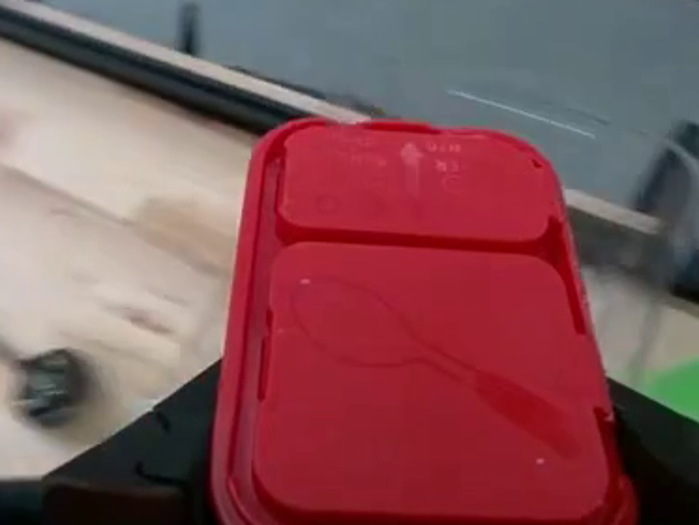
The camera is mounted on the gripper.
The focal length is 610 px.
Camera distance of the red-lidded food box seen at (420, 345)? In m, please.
0.071 m.
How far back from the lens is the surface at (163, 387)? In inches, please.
13.4 in.
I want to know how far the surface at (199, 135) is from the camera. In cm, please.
42.6 cm.
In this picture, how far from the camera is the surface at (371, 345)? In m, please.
0.071 m.
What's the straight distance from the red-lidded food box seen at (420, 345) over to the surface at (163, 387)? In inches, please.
11.8 in.
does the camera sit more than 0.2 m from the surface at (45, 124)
Yes.
